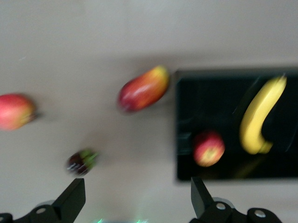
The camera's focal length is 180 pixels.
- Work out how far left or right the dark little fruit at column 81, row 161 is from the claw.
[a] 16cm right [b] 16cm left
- [b] 16cm left
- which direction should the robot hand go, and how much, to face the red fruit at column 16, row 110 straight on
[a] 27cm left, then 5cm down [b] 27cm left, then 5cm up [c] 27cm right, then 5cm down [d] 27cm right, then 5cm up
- [b] 27cm left, then 5cm up
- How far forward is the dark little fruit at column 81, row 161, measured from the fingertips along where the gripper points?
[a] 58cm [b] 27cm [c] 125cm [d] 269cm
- [b] 27cm
